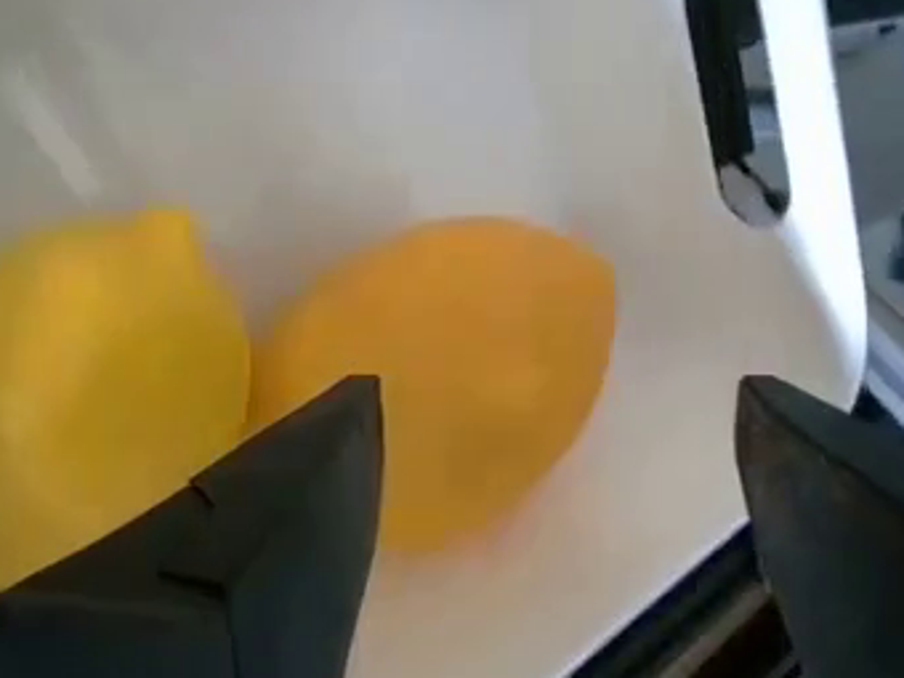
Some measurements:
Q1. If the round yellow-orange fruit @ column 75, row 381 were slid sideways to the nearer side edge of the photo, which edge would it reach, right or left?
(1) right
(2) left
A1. 2

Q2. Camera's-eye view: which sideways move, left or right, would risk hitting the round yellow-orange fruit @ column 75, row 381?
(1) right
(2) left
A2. 2

